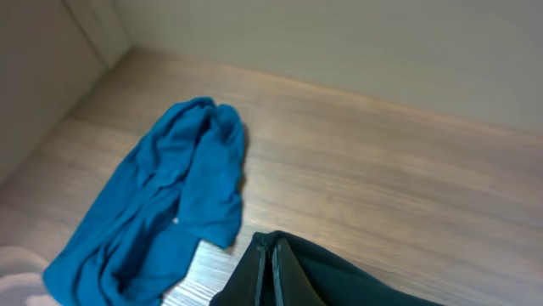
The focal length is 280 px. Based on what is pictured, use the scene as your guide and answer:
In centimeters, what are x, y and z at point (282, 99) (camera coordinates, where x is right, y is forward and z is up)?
(2.6, 66.4, 12.9)

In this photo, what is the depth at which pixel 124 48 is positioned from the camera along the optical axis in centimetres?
76.6

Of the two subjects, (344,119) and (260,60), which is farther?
(260,60)

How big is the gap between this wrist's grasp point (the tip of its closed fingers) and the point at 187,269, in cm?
41.8

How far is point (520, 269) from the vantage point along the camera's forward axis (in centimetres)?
45.6

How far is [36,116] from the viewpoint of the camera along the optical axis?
22.86 inches

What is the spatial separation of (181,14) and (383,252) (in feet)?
2.191

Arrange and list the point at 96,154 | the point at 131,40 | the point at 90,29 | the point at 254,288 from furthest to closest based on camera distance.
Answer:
the point at 131,40 → the point at 90,29 → the point at 96,154 → the point at 254,288

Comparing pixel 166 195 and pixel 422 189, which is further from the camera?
pixel 422 189

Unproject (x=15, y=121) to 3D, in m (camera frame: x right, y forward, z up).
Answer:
(-0.512, 0.544, 0.063)

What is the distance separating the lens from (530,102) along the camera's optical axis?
1.780 feet

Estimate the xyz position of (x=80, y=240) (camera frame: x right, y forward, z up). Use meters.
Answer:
(-0.329, 0.466, -0.150)

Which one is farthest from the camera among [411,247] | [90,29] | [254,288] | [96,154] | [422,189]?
[90,29]

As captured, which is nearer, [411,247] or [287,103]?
[411,247]

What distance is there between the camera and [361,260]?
466mm

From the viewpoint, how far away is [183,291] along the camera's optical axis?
0.443 m

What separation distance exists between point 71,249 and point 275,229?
1.139ft

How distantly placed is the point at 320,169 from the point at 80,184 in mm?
484

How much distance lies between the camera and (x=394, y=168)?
1.841ft

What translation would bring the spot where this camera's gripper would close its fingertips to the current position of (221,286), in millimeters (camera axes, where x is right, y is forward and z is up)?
(-81, 351, -182)

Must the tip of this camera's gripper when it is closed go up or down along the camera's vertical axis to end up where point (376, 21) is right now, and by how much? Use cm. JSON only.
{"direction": "up", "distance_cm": 28.1}

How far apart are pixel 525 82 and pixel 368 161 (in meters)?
0.322

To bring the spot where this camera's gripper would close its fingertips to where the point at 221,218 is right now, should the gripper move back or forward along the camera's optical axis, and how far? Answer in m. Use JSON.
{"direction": "forward", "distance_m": 0.384}

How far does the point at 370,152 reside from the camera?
582mm

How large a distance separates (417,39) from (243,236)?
1.599 ft

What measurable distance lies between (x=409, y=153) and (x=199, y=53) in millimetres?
575

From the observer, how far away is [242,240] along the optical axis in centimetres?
48.5
